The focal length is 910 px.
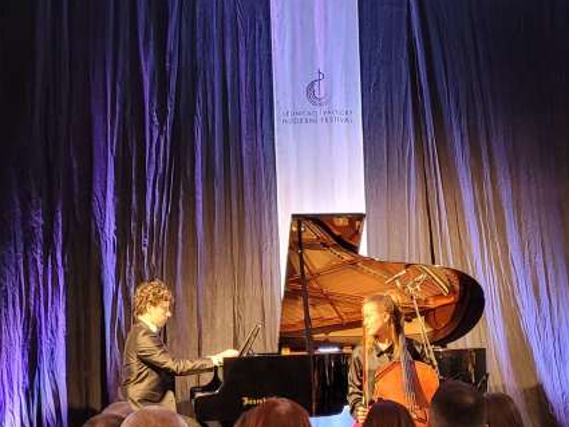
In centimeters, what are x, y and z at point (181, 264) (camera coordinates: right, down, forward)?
(-86, 43, 766)

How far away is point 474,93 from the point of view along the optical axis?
8193 millimetres

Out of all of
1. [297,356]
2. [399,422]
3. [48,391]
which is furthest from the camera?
[48,391]

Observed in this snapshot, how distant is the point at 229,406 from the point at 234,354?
18.0 inches

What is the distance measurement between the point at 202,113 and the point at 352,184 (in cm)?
144

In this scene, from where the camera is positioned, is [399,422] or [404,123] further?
[404,123]

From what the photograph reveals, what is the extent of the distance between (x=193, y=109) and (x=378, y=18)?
1.86 metres

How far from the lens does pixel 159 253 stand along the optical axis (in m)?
7.61

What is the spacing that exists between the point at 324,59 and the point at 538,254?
255 cm

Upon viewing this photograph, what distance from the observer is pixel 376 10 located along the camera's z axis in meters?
8.18

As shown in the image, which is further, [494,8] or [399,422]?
[494,8]

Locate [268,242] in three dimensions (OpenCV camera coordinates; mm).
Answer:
(-136, 250, 7752)

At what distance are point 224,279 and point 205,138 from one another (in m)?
1.22

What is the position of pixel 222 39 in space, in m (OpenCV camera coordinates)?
(-0.54, -1.52, 7.97)

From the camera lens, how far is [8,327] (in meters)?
7.34

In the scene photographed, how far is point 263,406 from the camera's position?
2836mm

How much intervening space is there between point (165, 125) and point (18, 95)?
1251 millimetres

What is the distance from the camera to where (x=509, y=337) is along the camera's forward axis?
780 centimetres

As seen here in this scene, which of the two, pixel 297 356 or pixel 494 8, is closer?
pixel 297 356

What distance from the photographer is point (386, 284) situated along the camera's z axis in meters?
6.03

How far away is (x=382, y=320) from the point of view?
533cm

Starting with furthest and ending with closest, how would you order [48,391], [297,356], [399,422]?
[48,391], [297,356], [399,422]

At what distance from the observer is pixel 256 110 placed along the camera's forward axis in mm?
7935
